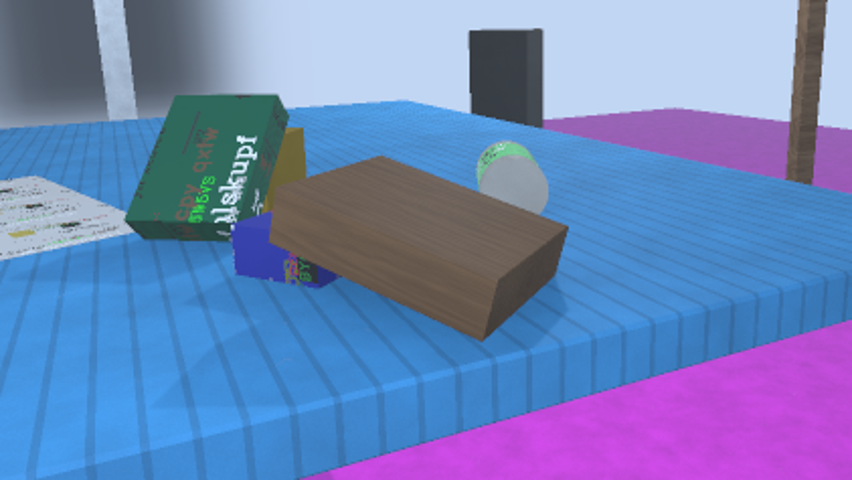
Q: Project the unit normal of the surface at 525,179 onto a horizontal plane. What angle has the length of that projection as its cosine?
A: 0°
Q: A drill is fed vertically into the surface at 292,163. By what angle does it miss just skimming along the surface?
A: 0°
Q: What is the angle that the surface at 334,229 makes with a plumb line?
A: 0°
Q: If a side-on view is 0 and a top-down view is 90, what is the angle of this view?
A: 17°
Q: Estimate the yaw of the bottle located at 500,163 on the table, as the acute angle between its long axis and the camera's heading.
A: 3°
